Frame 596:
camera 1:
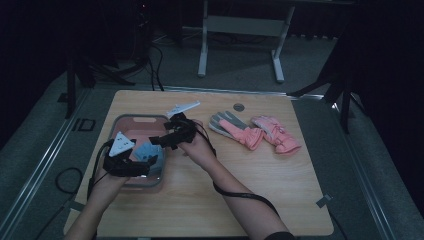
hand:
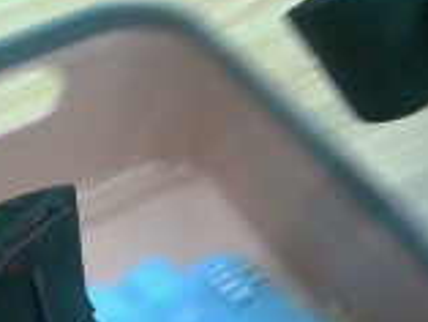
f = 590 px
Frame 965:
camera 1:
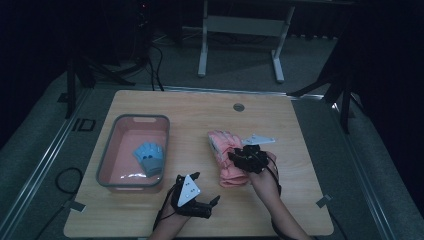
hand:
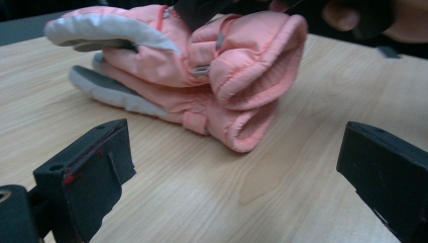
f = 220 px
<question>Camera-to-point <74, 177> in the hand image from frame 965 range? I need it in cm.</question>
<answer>5.9 centimetres</answer>
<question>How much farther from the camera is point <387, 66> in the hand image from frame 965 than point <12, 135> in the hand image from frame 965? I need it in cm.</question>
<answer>10.9 centimetres</answer>
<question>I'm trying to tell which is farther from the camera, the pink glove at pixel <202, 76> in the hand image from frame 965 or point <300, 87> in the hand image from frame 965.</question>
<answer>Point <300, 87> in the hand image from frame 965</answer>
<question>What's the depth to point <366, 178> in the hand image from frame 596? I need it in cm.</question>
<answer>17.6 centimetres</answer>
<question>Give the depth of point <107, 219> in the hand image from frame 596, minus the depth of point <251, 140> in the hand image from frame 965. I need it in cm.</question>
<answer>10.4 centimetres</answer>
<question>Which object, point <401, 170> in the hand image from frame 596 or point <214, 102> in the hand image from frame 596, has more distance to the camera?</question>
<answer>Point <401, 170> in the hand image from frame 596</answer>
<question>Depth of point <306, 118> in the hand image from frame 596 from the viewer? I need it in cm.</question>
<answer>19.5 centimetres</answer>
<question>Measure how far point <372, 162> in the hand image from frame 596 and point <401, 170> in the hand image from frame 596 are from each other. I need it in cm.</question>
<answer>1.6 centimetres</answer>
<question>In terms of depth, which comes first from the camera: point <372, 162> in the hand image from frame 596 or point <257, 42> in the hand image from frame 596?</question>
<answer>Point <372, 162> in the hand image from frame 596</answer>
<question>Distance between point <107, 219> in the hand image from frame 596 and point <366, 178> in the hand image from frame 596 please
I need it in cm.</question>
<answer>14.8 centimetres</answer>
